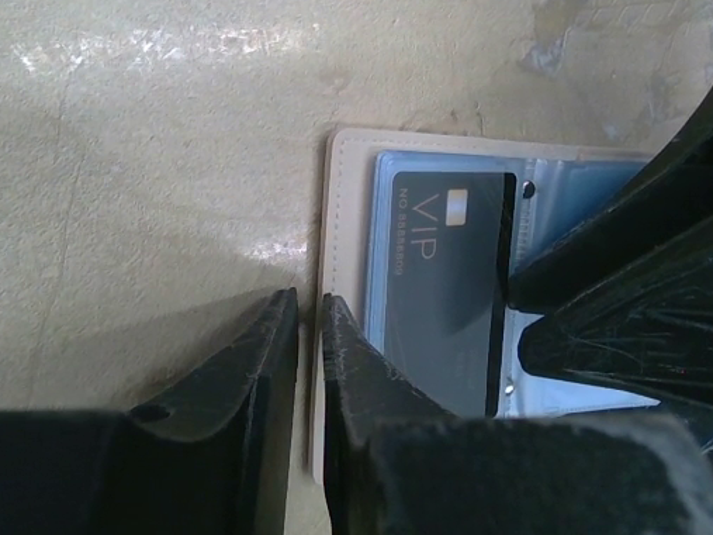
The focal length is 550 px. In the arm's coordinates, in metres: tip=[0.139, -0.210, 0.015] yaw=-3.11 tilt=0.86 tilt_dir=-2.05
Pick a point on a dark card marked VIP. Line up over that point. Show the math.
Dark card marked VIP: pixel (442, 266)
Spot straight below the gripper: (307, 304)
Offset right in the picture ≈ 0.046 m
Offset up in the picture ≈ 0.006 m
Picture right, in the arm's axes = (cos(yaw), sin(yaw)) = (cos(-3.11), sin(-3.11)) = (-1.000, -0.032)
Picture up, in the arm's axes = (-sin(yaw), cos(yaw)) = (0.032, -1.000)
Move = offset right × picture right + offset up × picture up = 0.046 × (-1.000, -0.032) + 0.006 × (0.032, -1.000) = (-0.046, -0.007) m
New position = tip + move = (0.139, -0.210) + (-0.046, -0.007) = (0.093, -0.217) m
Distance to move = √((-0.046)² + (-0.007)²) = 0.047 m
Lined up before moving (within 0.02 m)? 0.047 ≥ 0.02, so no
